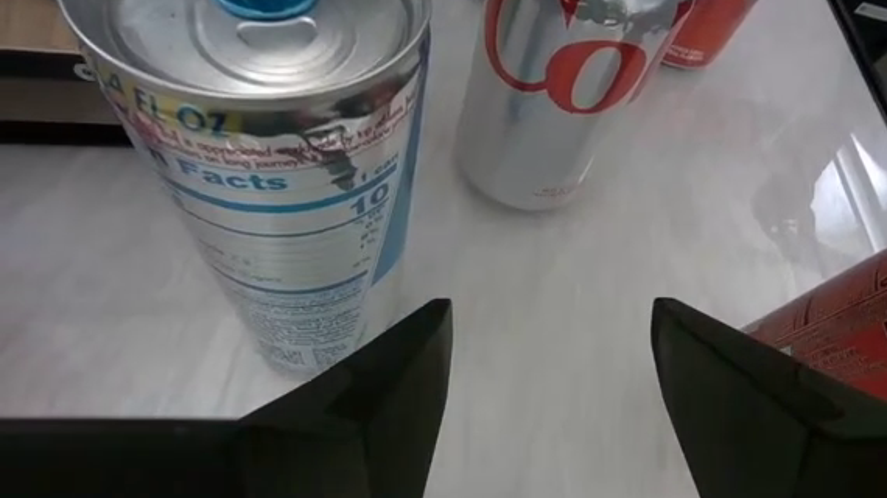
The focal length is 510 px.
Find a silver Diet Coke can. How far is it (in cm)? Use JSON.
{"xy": [588, 2], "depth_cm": 13.7}
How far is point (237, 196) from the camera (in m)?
0.08
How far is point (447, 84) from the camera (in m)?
0.26
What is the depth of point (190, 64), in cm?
6.9
